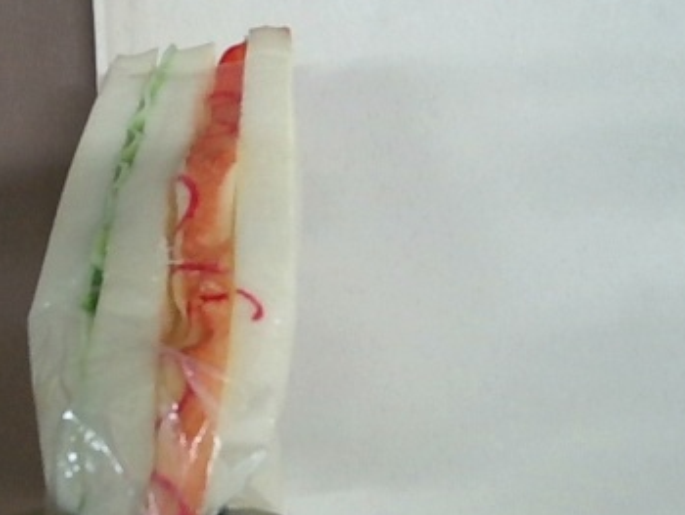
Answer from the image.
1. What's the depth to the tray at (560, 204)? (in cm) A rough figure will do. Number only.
28
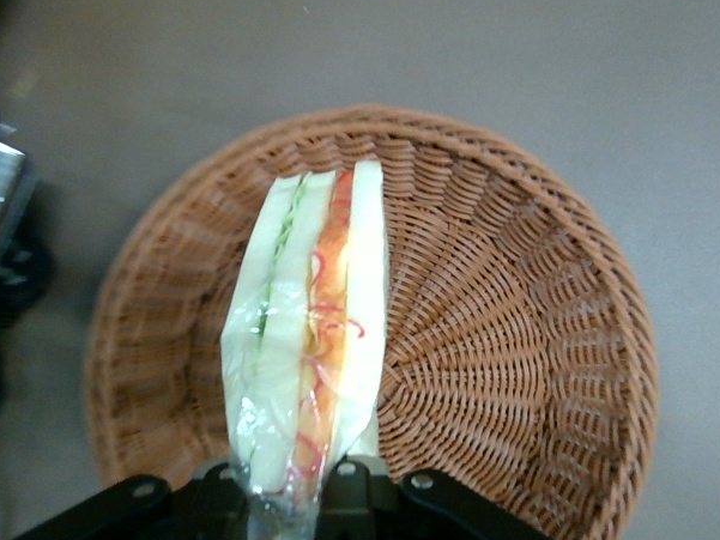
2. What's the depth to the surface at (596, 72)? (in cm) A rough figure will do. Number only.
28
